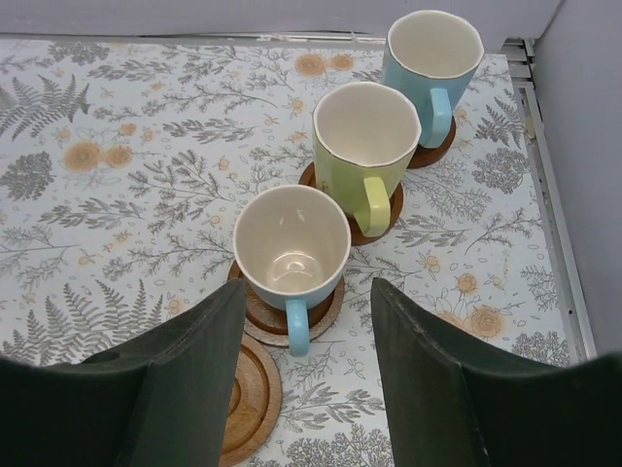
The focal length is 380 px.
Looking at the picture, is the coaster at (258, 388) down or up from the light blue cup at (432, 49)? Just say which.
down
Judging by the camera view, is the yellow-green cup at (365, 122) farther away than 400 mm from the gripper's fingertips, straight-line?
no
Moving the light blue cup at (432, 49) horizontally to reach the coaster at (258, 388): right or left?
left
